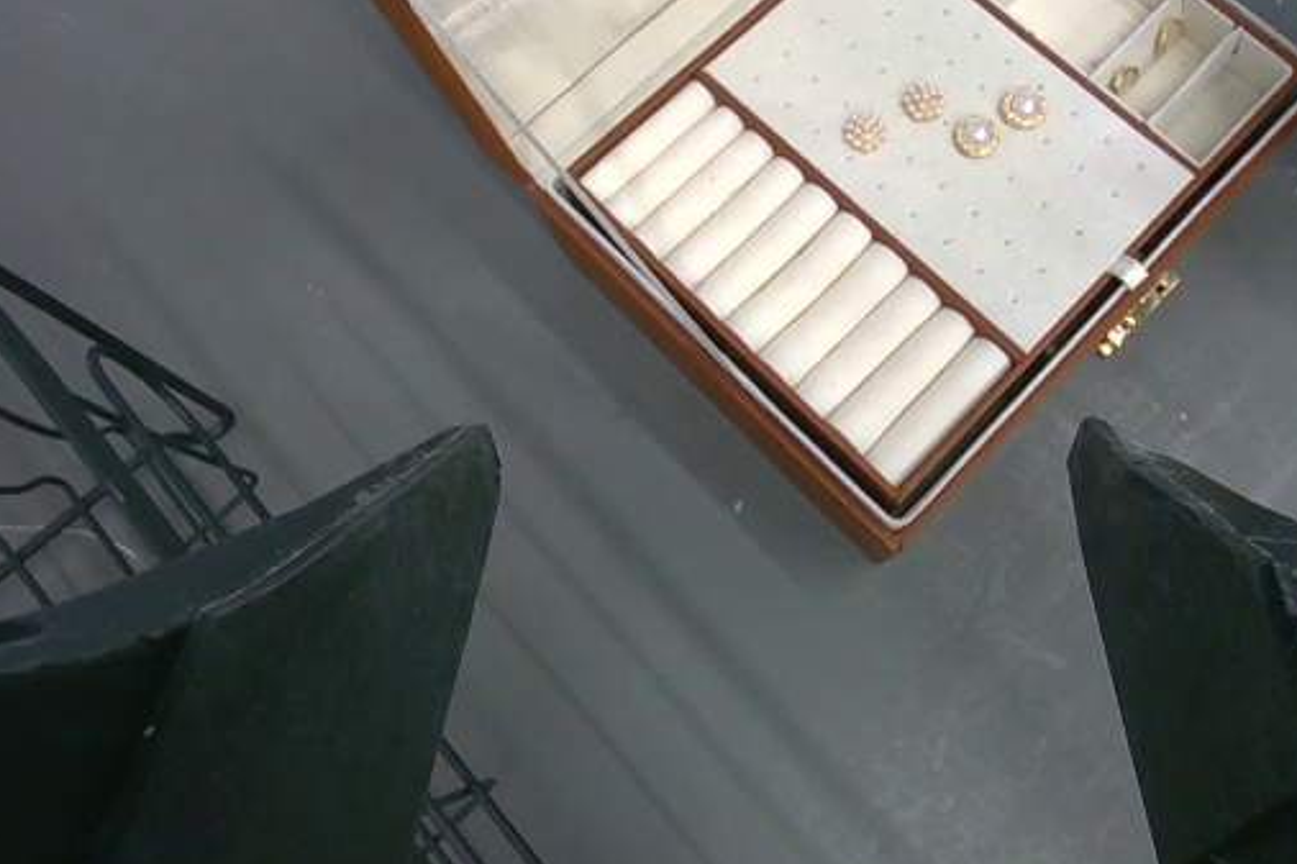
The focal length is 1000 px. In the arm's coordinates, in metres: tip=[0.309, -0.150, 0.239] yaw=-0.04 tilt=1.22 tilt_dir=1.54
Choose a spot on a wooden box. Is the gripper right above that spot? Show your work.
Wooden box: pixel (865, 103)
Going straight down, the gripper lands at: (805, 588)
Gap right in the picture ≈ 0.024 m
Gap up in the picture ≈ 0.157 m
Picture right, in the arm's axes = (cos(yaw), sin(yaw)) = (cos(-0.04), sin(-0.04)) = (0.999, -0.040)
Picture up, in the arm's axes = (-sin(yaw), cos(yaw)) = (0.040, 0.999)
Move = gap right * picture right + gap up * picture up = 0.024 * (0.999, -0.040) + 0.157 * (0.040, 0.999) = (0.030, 0.156) m
Target = tip + move = (0.309, -0.150) + (0.030, 0.156) = (0.339, 0.006) m
Length of the move = sqrt(0.030^2 + 0.156^2) = 0.159 m
Lined up (within 0.02 m)? 0.159 >= 0.02, so no
